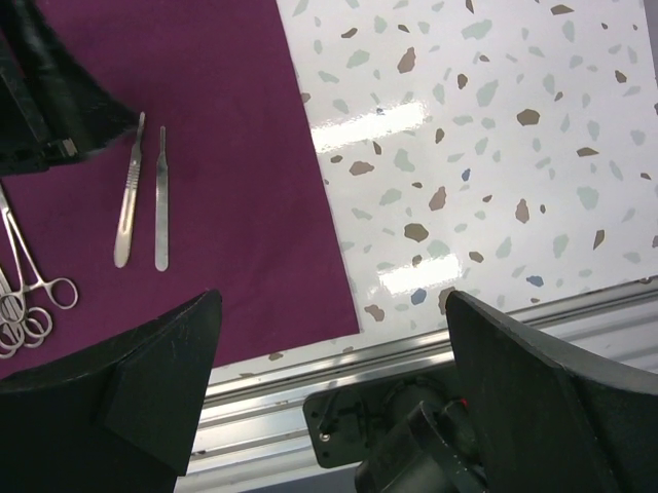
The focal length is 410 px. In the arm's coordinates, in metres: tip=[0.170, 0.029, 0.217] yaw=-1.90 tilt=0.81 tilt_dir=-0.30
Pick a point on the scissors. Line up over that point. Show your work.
Scissors: pixel (14, 235)
Going straight down, the gripper lands at: (343, 256)
Error right in the picture ≈ -0.294 m
Error up in the picture ≈ 0.018 m
Picture right, in the arm's axes = (cos(yaw), sin(yaw)) = (cos(-1.90), sin(-1.90)) = (-0.323, -0.946)
Picture up, in the arm's axes = (-sin(yaw), cos(yaw)) = (0.946, -0.323)
Move = error right × picture right + error up × picture up = -0.294 × (-0.323, -0.946) + 0.018 × (0.946, -0.323) = (0.112, 0.272) m
Goal = tip + move = (0.170, 0.029) + (0.112, 0.272) = (0.282, 0.301) m
Distance to move = √(0.112² + 0.272²) = 0.294 m
Lined up before moving (within 0.02 m)? 0.294 ≥ 0.02, so no
